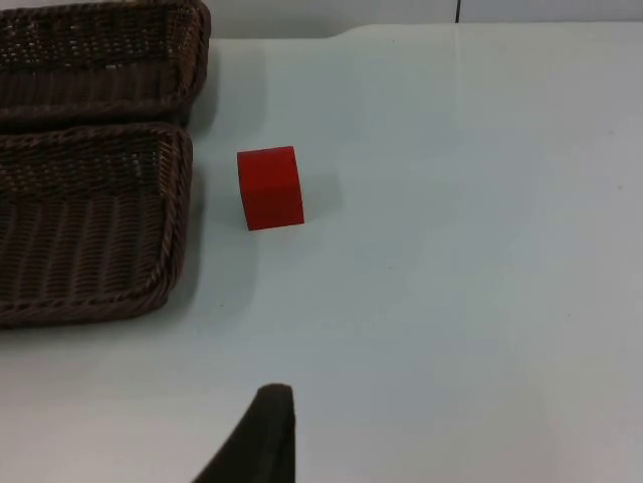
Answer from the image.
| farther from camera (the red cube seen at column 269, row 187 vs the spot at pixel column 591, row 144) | the spot at pixel column 591, row 144 |
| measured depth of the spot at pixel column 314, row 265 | 500 mm |
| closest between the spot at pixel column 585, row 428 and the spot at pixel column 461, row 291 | the spot at pixel column 585, row 428 |
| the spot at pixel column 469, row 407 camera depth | 412 mm |
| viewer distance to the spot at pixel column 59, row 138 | 523 mm |
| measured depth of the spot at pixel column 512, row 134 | 588 mm |
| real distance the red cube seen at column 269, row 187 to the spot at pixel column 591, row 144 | 305 mm |
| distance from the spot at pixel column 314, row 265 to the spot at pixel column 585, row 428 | 228 mm |
